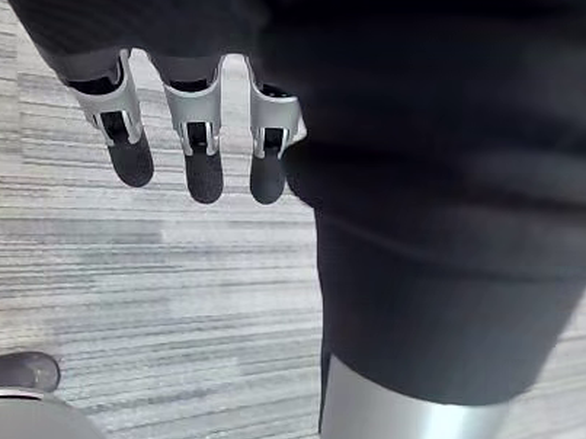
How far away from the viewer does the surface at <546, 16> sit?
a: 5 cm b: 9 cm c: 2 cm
a: 5 cm
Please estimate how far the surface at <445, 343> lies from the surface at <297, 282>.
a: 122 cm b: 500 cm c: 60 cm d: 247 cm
c: 60 cm
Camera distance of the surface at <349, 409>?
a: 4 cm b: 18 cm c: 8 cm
c: 8 cm
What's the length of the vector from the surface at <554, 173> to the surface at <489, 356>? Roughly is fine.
3 cm
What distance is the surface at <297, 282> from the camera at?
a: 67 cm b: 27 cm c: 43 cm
a: 67 cm
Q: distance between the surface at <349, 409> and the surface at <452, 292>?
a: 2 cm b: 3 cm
b: 3 cm
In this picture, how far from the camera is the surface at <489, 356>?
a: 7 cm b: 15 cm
a: 7 cm
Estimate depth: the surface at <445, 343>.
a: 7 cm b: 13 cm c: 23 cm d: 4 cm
a: 7 cm
